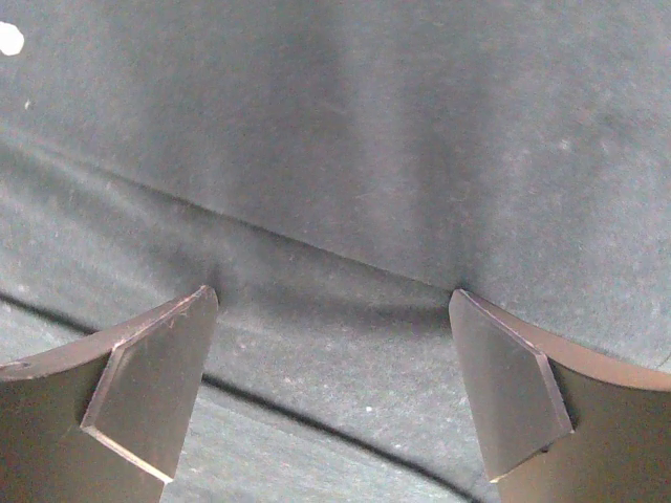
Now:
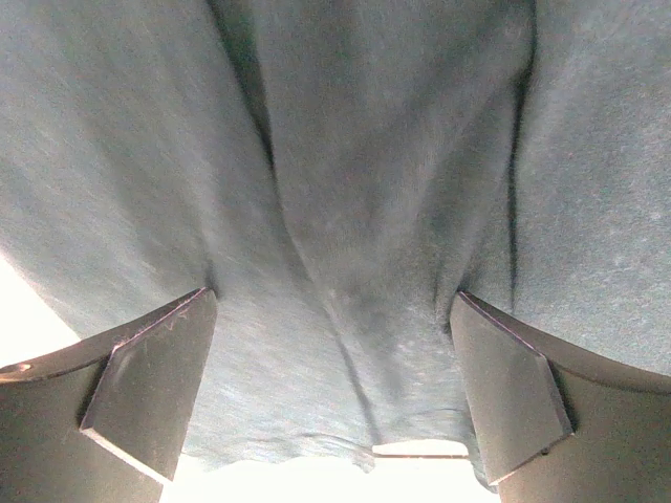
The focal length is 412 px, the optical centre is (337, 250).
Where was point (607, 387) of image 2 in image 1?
on the gripper
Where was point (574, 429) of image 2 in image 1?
on the gripper
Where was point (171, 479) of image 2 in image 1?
on the gripper
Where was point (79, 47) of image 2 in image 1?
out of view
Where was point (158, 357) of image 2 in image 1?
on the gripper
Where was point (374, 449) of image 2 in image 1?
out of view
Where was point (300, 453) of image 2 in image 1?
out of view
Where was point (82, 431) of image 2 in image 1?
on the gripper
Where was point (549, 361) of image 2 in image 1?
on the gripper
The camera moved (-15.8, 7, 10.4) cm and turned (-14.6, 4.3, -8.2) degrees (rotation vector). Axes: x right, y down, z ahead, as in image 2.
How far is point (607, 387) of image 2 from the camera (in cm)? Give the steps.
Same point in image 1: it moves with the camera, so can't triangulate
Depth ≈ 6.4 cm
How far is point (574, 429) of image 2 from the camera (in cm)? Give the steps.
Same point in image 1: it moves with the camera, so can't triangulate
Depth ≈ 7.2 cm
